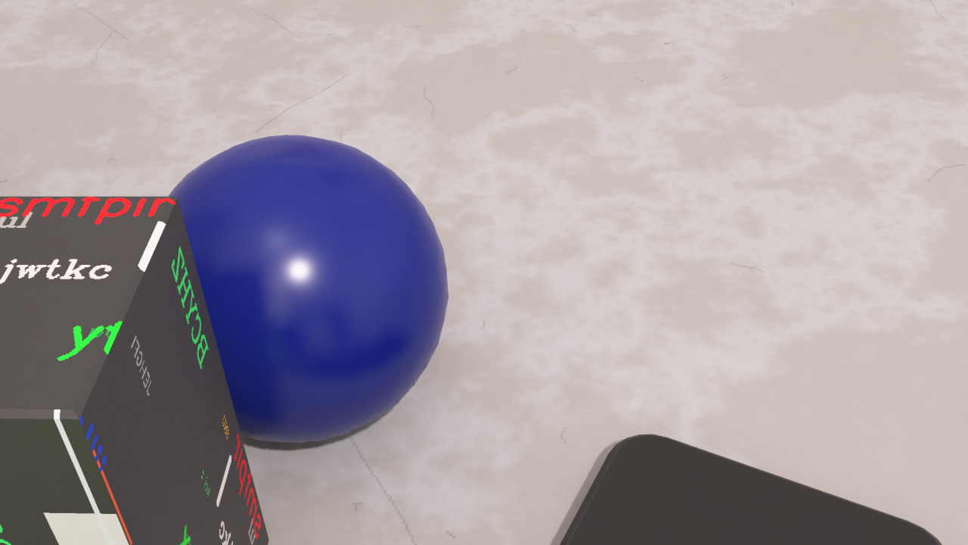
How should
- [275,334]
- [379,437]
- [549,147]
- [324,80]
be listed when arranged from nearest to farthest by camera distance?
[275,334], [379,437], [549,147], [324,80]

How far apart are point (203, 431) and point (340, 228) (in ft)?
0.158

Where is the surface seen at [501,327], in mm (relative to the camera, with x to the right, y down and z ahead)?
(5, 14, 266)

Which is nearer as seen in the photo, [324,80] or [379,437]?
[379,437]

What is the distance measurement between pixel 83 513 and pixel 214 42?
282mm

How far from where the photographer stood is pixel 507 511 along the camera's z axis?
0.729 ft

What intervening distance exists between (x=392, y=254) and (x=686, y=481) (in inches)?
3.04

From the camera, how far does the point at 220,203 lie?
0.660ft

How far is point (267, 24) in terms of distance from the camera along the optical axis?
15.72 inches

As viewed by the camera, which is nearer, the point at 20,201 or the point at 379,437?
the point at 20,201

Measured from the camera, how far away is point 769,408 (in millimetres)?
242

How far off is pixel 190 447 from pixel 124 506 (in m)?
0.027

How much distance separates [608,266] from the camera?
283 mm

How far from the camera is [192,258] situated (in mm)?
168

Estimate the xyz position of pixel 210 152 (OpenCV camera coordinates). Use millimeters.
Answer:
(-87, -38, 332)

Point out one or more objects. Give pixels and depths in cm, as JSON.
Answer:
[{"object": "ball", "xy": [313, 283], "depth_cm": 19.6}]

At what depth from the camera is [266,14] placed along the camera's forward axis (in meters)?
0.406

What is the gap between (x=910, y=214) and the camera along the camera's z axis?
297 mm
